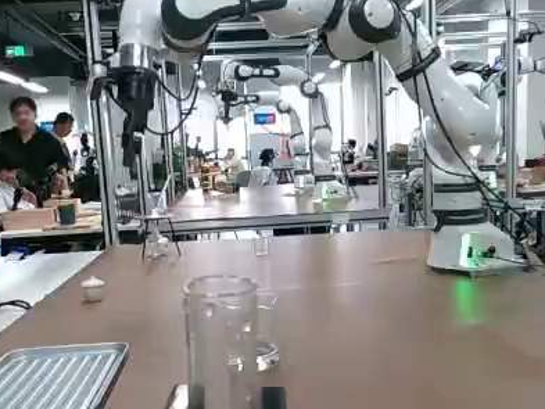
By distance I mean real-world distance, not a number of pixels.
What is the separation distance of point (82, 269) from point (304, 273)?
25.72 inches

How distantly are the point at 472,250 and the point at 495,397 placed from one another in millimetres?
658

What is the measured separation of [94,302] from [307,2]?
29.95 inches

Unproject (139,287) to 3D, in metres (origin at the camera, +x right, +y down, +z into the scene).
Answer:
(-0.318, 0.200, 1.269)

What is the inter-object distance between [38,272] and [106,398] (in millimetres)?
1023

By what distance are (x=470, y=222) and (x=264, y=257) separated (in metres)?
0.576

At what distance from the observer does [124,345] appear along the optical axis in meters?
0.852

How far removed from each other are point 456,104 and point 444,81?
0.188 feet

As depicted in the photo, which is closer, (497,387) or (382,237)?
(497,387)

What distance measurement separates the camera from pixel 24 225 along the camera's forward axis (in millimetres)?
2672

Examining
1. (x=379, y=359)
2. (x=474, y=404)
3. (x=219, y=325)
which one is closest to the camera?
(x=219, y=325)

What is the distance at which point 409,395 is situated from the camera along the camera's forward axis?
0.651 meters

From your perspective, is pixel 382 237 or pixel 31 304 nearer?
pixel 31 304

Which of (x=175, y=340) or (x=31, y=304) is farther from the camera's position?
(x=31, y=304)

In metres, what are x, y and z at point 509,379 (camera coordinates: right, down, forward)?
(0.304, 0.225, 0.682)

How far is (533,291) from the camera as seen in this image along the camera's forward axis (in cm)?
106.4

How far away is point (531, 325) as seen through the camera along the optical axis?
2.889ft

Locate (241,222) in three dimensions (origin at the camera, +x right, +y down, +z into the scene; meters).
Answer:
(-0.146, 0.089, 2.560)

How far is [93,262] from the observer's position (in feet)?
5.356

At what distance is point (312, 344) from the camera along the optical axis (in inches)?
33.11

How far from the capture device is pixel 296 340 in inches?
34.09

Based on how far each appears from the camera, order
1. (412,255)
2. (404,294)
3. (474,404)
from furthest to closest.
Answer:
1. (412,255)
2. (404,294)
3. (474,404)

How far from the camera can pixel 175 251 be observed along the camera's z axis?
5.710 feet
